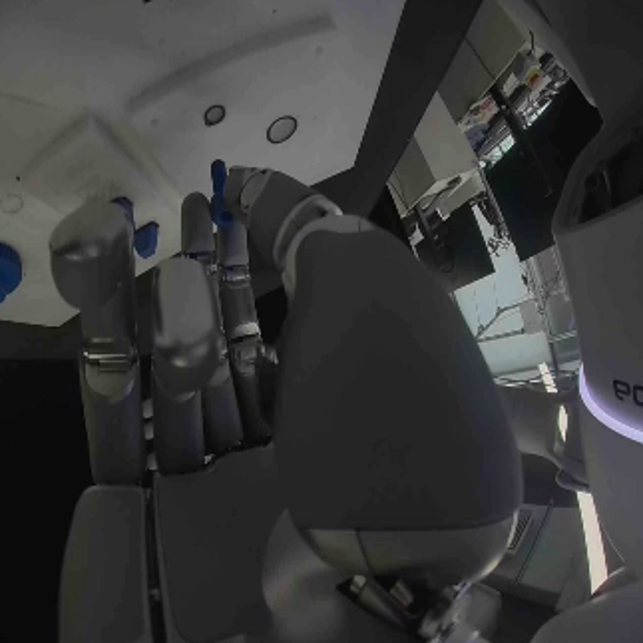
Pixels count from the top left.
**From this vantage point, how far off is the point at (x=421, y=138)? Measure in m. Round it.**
1.2 metres

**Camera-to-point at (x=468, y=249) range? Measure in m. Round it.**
1.4 metres

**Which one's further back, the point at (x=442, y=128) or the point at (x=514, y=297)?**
The point at (x=514, y=297)

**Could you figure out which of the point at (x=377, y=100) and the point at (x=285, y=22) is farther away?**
The point at (x=377, y=100)

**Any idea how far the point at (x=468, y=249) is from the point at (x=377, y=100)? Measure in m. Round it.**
1.5 metres

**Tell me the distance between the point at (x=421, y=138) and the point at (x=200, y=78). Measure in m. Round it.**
1.4 metres

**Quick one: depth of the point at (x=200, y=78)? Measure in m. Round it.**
0.1 metres

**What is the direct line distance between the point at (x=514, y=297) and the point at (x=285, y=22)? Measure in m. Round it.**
3.8 metres

